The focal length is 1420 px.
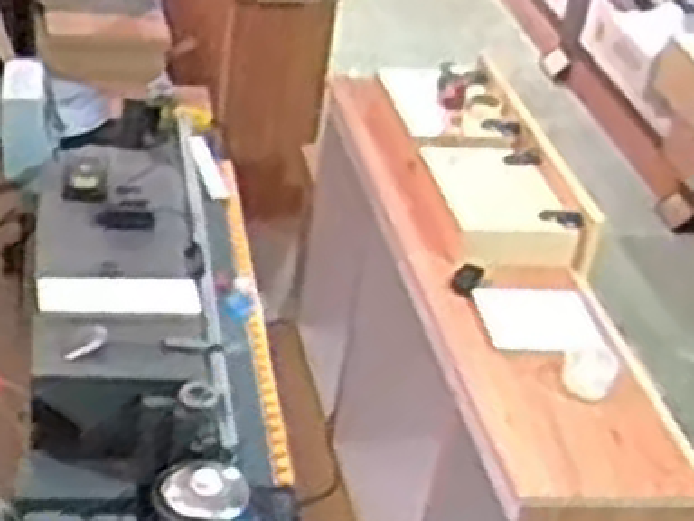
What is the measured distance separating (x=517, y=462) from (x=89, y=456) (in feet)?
2.66

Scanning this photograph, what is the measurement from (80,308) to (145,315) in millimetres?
128

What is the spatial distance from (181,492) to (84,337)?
1.365ft

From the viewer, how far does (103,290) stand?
108.70 inches

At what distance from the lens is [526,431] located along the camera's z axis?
8.865 ft

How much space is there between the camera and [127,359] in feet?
9.18

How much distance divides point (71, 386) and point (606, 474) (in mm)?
1000

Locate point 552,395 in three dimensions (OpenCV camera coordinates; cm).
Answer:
(40.4, 26.8, 285.3)

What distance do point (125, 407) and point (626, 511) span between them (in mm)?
936

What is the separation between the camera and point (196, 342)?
279.3cm

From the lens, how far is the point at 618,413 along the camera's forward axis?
281.7 centimetres

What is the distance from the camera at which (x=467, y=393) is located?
291.2 centimetres

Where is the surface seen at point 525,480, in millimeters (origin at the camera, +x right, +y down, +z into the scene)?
(329, 408, 2656)

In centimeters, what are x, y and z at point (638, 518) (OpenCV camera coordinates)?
(53.3, 47.4, 264.2)

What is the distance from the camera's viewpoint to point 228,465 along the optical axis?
2.62 meters

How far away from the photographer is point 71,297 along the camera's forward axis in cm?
275.3

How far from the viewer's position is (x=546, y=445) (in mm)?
2675

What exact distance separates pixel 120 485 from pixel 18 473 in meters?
0.20
